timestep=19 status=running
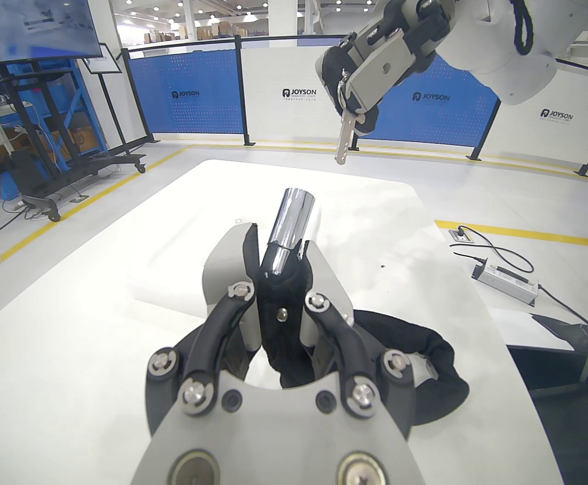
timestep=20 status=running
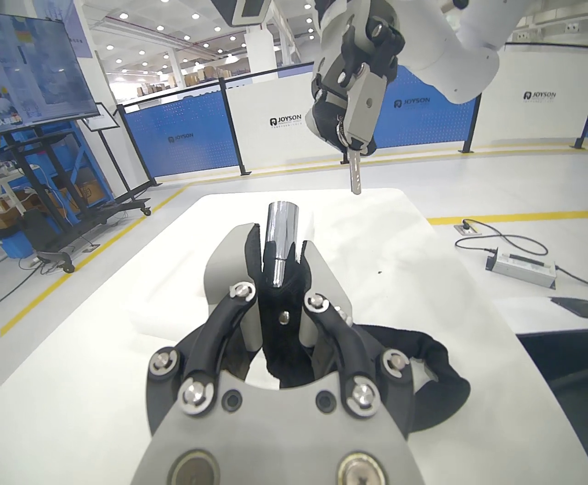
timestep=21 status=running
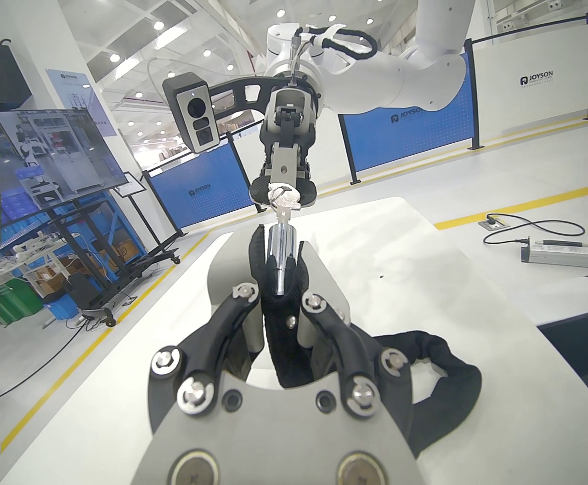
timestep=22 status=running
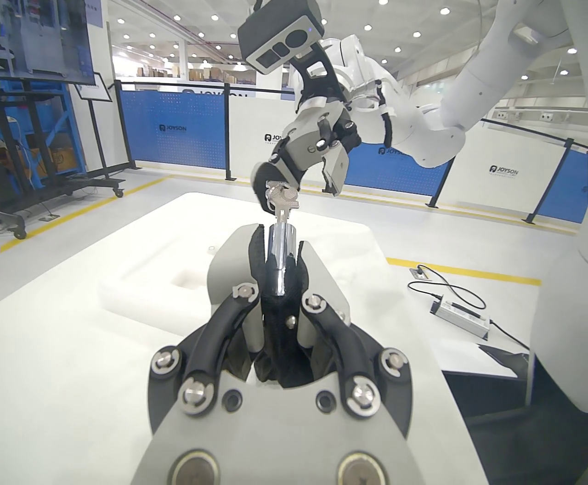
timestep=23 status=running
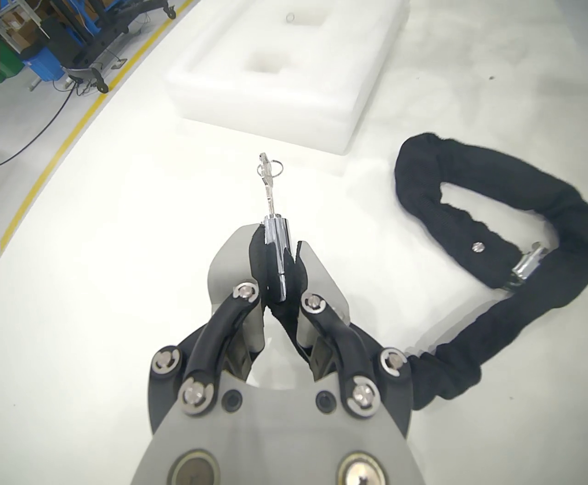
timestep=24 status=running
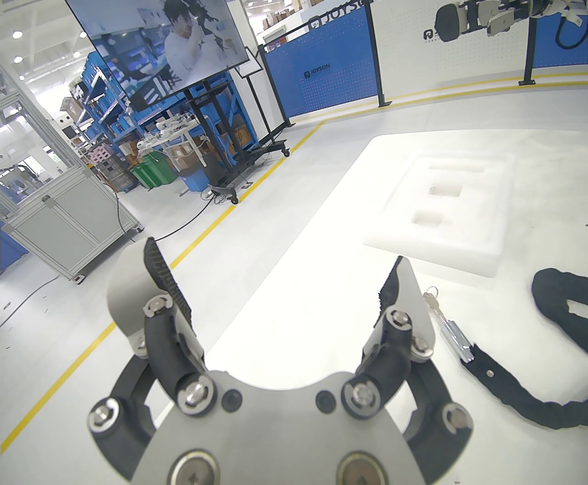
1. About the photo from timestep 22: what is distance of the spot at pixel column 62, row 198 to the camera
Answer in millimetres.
About 2074 mm.
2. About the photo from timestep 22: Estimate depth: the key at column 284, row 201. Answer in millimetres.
About 140 mm.
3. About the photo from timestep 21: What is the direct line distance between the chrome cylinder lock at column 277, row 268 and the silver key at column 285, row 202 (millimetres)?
About 46 mm.
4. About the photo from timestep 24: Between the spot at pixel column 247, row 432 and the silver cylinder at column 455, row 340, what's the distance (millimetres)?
About 305 mm.
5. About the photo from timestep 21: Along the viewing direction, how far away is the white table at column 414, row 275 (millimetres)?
About 327 mm.
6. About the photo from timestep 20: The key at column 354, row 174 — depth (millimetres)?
About 162 mm.
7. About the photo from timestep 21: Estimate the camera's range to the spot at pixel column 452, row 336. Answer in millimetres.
About 225 mm.
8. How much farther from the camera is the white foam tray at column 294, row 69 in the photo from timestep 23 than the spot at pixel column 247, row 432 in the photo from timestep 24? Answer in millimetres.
156 mm.
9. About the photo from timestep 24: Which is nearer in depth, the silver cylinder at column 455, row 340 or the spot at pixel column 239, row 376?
The silver cylinder at column 455, row 340.
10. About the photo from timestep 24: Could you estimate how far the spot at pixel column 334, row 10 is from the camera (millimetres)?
About 2340 mm.
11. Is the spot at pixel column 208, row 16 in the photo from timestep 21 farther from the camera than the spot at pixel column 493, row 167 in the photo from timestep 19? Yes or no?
Yes.
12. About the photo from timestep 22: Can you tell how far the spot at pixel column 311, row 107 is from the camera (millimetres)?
About 235 mm.
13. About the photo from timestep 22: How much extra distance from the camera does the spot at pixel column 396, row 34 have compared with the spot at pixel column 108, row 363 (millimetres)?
About 3809 mm.
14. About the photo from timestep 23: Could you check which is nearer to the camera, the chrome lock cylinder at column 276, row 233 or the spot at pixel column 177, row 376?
The spot at pixel column 177, row 376.
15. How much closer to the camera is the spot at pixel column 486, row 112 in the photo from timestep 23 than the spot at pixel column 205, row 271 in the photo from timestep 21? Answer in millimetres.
360 mm.
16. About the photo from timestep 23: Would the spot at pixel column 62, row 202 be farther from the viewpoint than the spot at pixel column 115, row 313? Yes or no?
Yes.
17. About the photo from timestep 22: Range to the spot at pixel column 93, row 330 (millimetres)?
About 257 mm.
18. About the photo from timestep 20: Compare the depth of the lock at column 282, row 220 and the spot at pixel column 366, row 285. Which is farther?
The spot at pixel column 366, row 285.
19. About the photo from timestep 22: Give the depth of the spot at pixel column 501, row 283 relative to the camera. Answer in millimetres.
About 1534 mm.
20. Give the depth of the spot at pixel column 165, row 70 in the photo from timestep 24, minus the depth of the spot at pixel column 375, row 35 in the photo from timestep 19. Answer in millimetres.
1560 mm.
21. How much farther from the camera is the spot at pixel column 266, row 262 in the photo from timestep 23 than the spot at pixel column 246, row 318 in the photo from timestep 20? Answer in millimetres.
35 mm.
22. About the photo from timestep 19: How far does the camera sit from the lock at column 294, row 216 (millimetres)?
About 126 mm.
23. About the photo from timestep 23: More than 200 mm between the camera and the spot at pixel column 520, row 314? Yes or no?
No.
